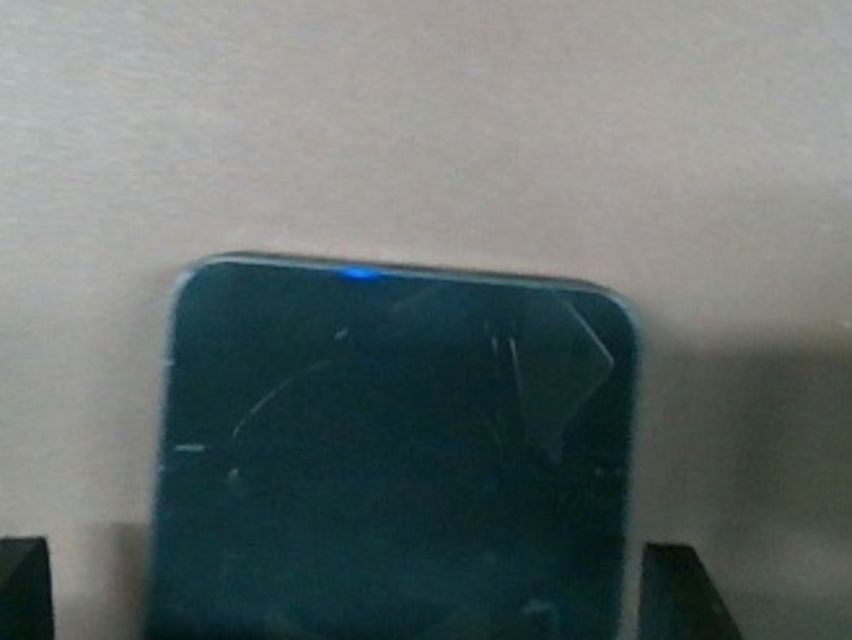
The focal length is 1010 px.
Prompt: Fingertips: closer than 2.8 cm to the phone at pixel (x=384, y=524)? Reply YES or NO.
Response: YES.

